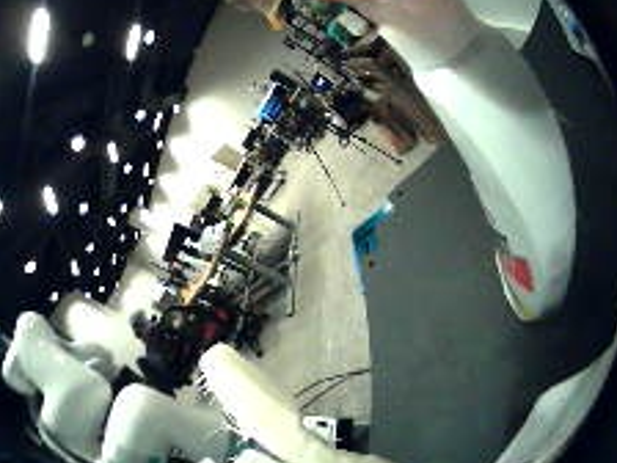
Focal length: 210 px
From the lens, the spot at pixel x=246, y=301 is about 2.66 m away.
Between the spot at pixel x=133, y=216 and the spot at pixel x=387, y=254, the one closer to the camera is the spot at pixel x=387, y=254.
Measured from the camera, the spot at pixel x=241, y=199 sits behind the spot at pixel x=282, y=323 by 0.63 m.
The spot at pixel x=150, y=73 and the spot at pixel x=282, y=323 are 5.45 m apart.
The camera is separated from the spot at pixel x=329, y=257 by 1.76 m.
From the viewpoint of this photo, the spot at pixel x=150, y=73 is 2.94 m away.
